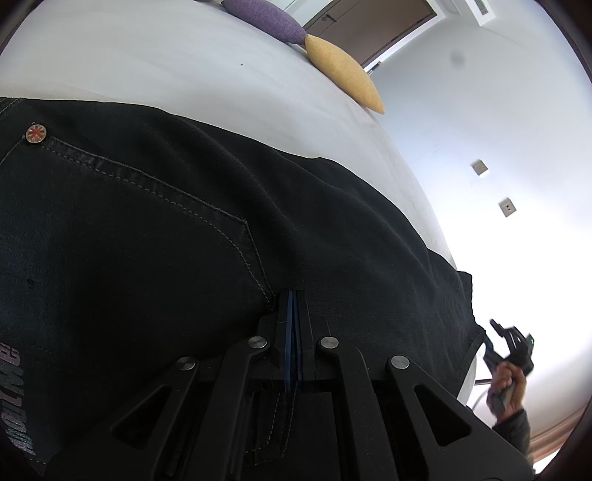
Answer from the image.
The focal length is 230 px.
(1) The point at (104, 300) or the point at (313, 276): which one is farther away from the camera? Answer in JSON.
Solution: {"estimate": "point at (313, 276)"}
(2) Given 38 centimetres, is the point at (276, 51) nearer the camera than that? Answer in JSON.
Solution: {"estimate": false}
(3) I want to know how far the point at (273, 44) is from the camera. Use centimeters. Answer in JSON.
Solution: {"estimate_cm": 55.3}
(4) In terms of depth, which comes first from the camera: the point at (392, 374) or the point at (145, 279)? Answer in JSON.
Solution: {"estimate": "point at (392, 374)"}
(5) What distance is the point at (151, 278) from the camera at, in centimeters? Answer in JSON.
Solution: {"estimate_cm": 9.3}
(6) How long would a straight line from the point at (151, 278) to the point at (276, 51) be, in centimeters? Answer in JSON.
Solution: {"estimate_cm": 70.4}
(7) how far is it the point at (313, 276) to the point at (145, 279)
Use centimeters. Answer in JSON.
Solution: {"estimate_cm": 9.9}
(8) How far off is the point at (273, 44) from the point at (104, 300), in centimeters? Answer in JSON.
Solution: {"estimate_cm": 82.4}
